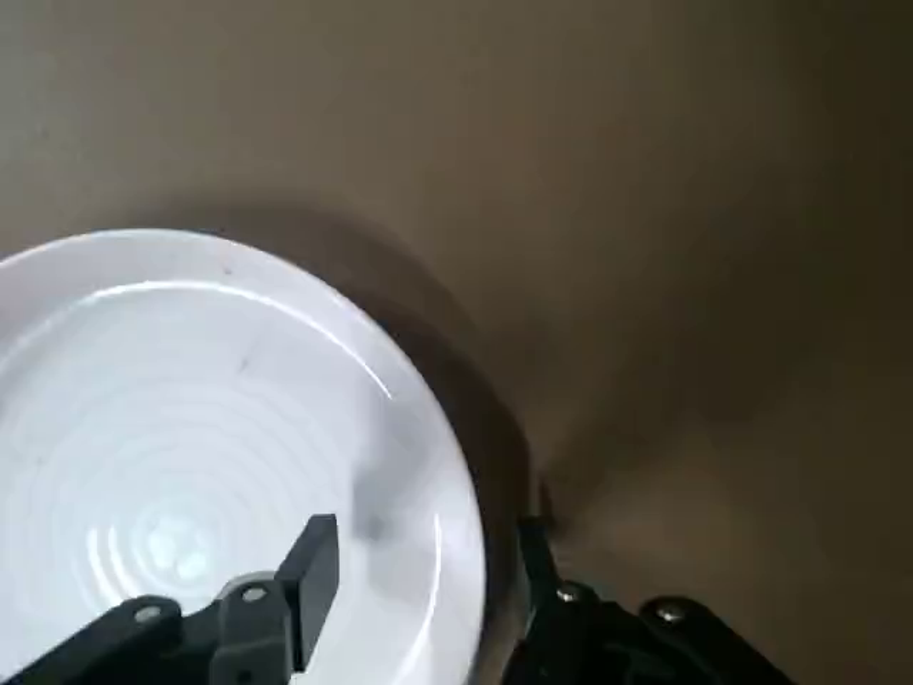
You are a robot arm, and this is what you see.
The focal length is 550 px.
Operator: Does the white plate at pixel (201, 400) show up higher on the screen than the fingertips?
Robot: Yes.
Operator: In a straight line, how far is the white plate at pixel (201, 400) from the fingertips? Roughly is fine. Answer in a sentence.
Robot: Measured from the fingertips, the white plate at pixel (201, 400) is 8 centimeters away.
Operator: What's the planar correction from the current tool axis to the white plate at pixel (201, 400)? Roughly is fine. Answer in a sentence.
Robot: To line the gripper up with the white plate at pixel (201, 400) in its own frame, it should move 7 centimeters left and 4 centimeters up.
